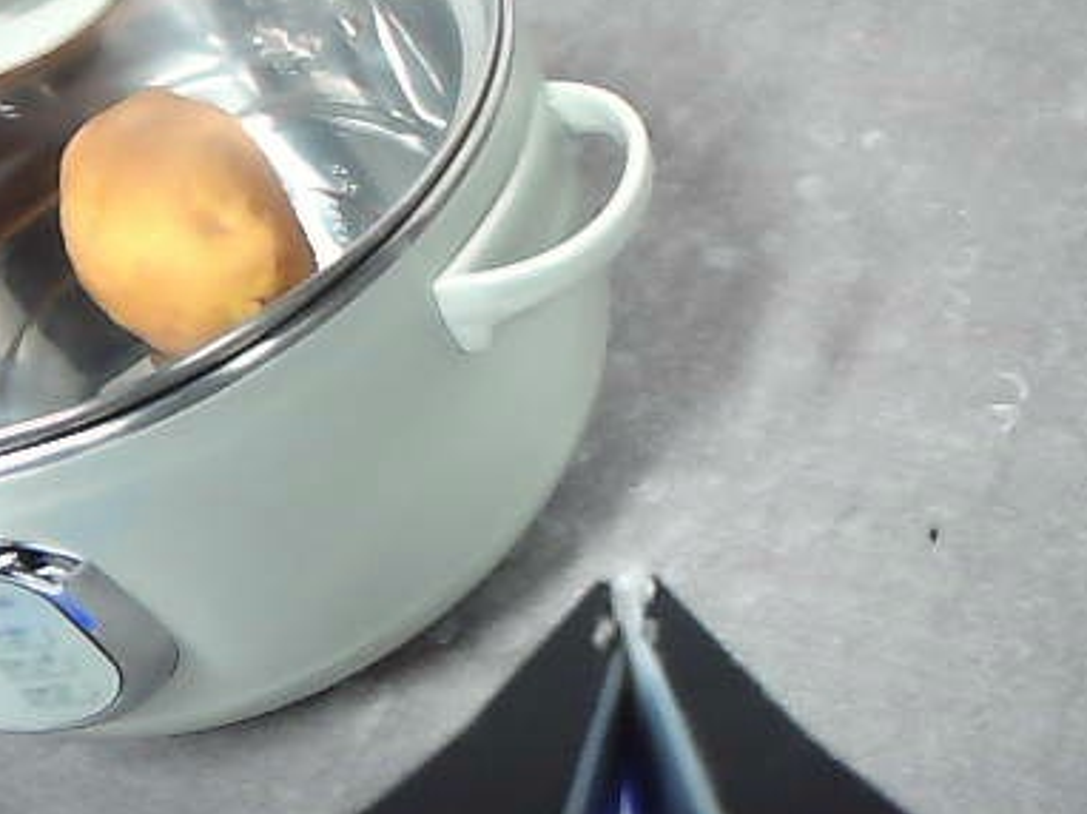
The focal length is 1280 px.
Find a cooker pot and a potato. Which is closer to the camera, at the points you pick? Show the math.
Cooker pot: pixel (9, 519), depth: about 26.4 cm
Potato: pixel (186, 240), depth: about 34.5 cm
Compare the depths: 26.4 < 34.5
Answer: cooker pot
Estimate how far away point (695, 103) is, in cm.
49.8
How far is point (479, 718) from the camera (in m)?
0.10
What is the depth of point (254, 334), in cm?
26.2
